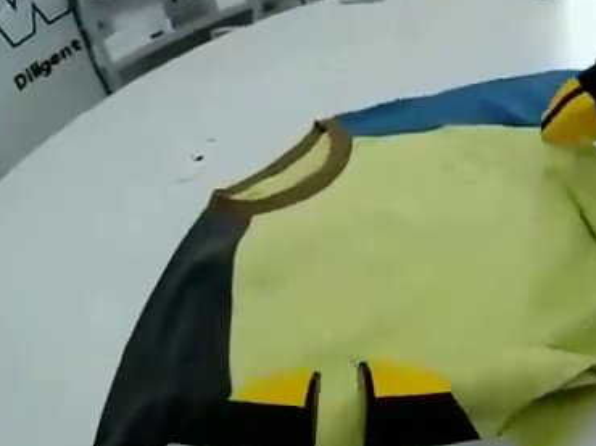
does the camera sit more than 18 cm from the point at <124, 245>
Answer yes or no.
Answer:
Yes.
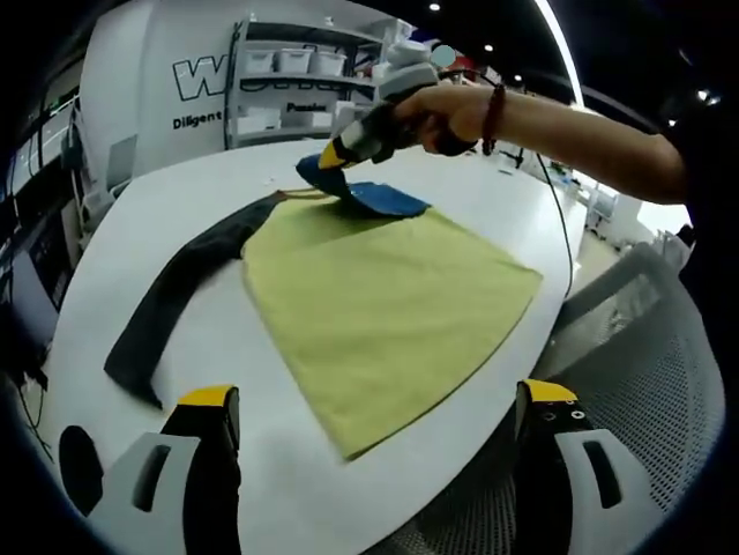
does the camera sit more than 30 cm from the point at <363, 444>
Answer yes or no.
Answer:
No.
